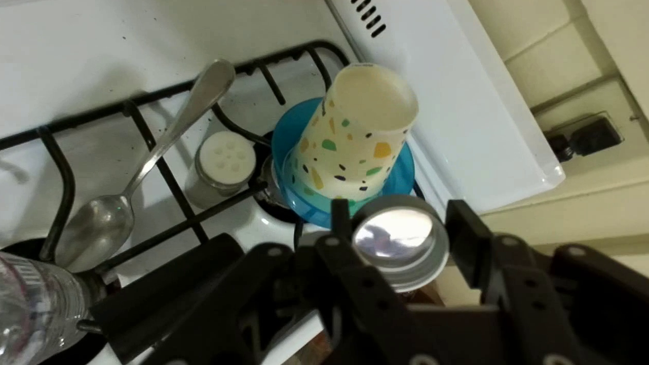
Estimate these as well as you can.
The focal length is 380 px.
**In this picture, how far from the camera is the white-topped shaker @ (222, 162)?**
25.9 cm

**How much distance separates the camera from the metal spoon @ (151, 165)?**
28.0 cm

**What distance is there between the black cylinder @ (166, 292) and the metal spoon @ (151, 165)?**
10.1 cm

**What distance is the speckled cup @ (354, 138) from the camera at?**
23.6 cm

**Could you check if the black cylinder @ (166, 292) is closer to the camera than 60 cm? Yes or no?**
yes

